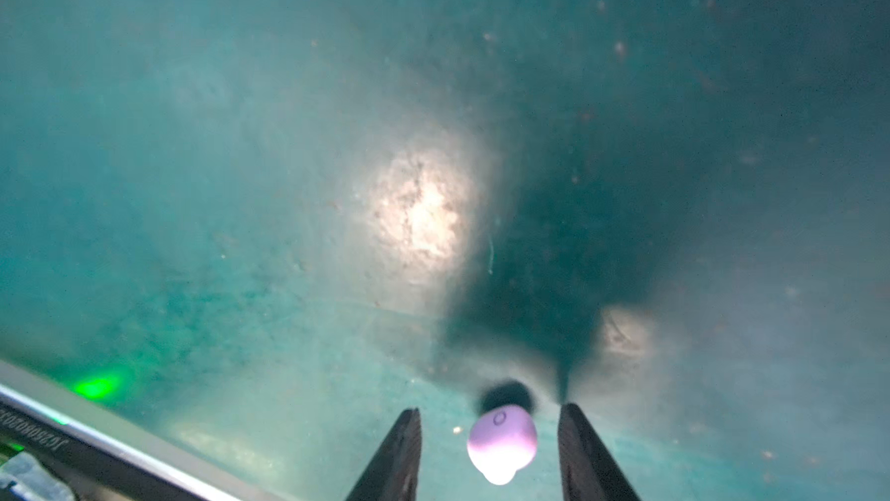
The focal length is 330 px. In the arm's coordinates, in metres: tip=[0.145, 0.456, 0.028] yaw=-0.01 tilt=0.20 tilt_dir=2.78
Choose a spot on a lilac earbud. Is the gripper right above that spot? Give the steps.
Lilac earbud: pixel (501, 446)
Going straight down, the gripper lands at: (483, 388)
Error right in the image ≈ 0.007 m
Error up in the image ≈ -0.006 m
Image right, in the arm's axes = (cos(yaw), sin(yaw)) = (cos(-0.01), sin(-0.01)) = (1.000, -0.010)
Image up, in the arm's axes = (-sin(yaw), cos(yaw)) = (0.010, 1.000)
Move = error right × image right + error up × image up = 0.007 × (1.000, -0.010) + (-0.006) × (0.010, 1.000) = (0.007, -0.006) m
New position = tip + move = (0.145, 0.456) + (0.007, -0.006) = (0.152, 0.450) m
Distance to move = √(0.007² + (-0.006)²) = 0.009 m
Lined up (within 0.02 m)? 0.009 < 0.02, so yes
